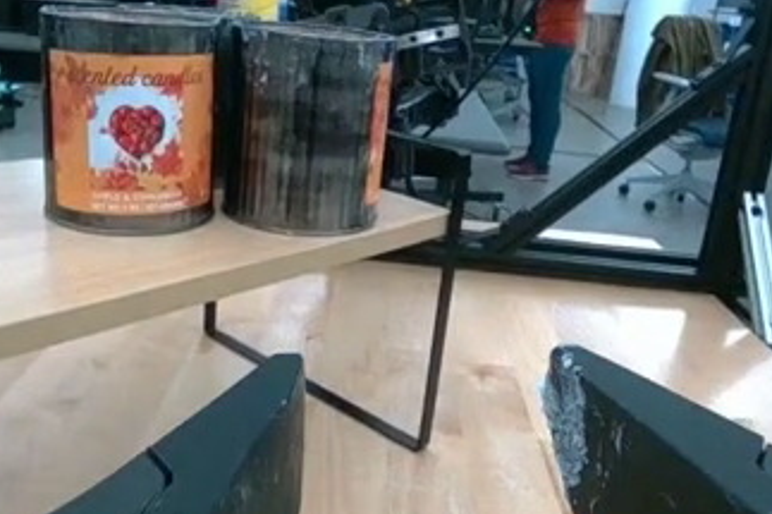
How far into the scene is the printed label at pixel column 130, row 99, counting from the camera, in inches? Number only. 12.2
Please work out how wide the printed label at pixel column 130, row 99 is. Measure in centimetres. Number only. 6.5
